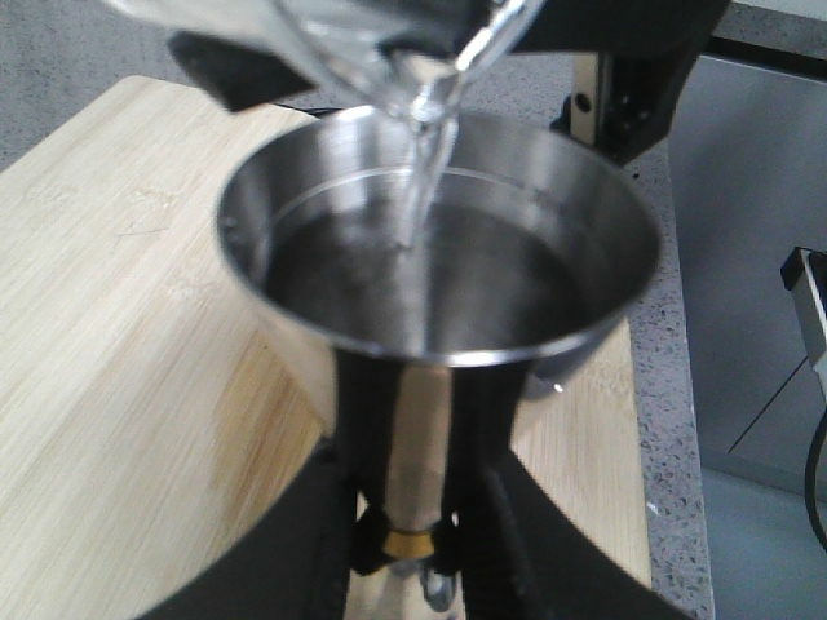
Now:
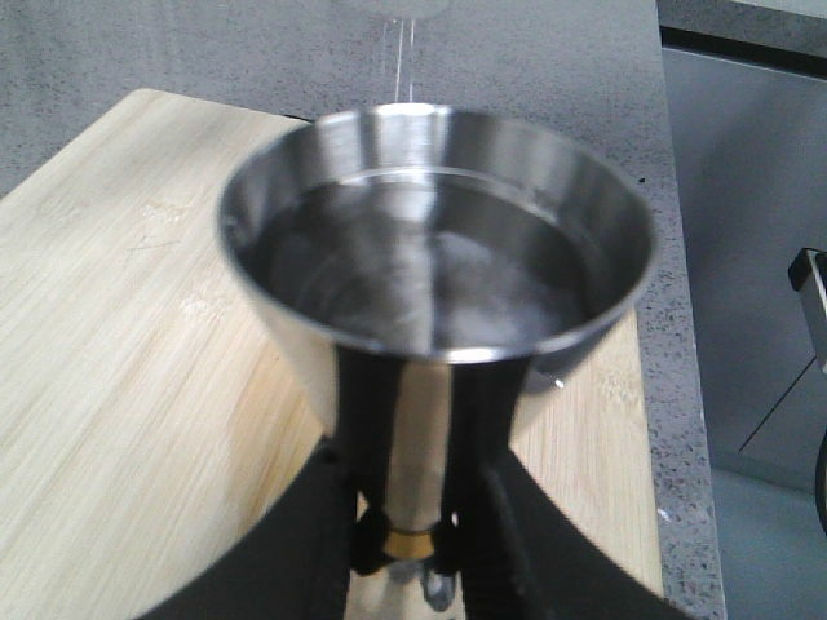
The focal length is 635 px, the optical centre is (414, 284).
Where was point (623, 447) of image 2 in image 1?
[613, 439]
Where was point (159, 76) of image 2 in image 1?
[151, 64]
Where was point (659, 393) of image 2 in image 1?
[650, 387]
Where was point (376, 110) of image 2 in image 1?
moved
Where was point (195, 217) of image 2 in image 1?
[185, 204]
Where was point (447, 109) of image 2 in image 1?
moved
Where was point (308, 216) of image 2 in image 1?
moved
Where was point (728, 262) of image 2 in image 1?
[721, 262]
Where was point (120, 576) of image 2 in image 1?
[102, 563]
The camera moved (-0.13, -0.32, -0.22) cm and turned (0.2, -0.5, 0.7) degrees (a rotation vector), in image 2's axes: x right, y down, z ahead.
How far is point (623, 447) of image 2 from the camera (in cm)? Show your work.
In image 1: (613, 439)
Lens distortion: small
Without the rotation = (613, 439) rotated by (-0.2, 0.5, -0.7) degrees = (621, 439)
Parallax in y = 439 - 447 = -8 px, too small to triangulate
Estimated depth: about 21.9 cm
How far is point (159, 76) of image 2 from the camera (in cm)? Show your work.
In image 1: (151, 64)
Lens distortion: small
Without the rotation = (151, 64) rotated by (-0.2, 0.5, -0.7) degrees = (155, 70)
Parallax in y = 70 - 76 = -6 px, too small to triangulate
Estimated depth: about 41.9 cm
